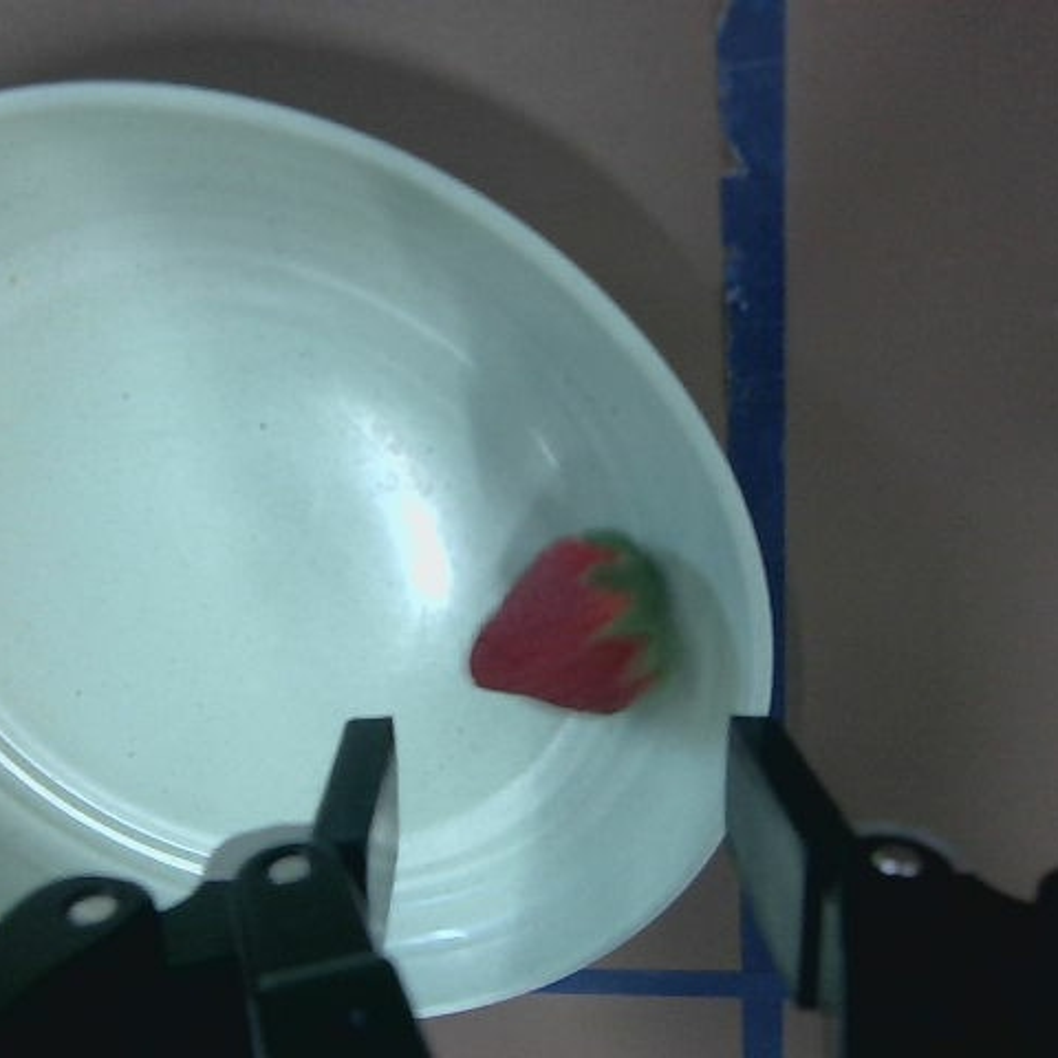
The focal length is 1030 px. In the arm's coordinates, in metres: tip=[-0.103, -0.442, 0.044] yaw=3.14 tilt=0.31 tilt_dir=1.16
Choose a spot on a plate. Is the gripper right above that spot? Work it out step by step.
Plate: pixel (186, 408)
Spot straight below the gripper: (577, 661)
Offset right in the image ≈ -0.070 m
Offset up in the image ≈ 0.043 m
Image right, in the arm's axes = (cos(yaw), sin(yaw)) = (cos(3.14), sin(3.14)) = (-1.000, 0.002)
Image up, in the arm's axes = (-sin(yaw), cos(yaw)) = (-0.002, -1.000)
Move = offset right · image right + offset up · image up = -0.070 · (-1.000, 0.002) + 0.043 · (-0.002, -1.000) = (0.070, -0.043) m
New position = tip + move = (-0.103, -0.442) + (0.070, -0.043) = (-0.033, -0.485) m
Distance to move = √(0.070² + (-0.043)²) = 0.082 m
Lined up (within 0.02 m)? 0.082 ≥ 0.02, so no
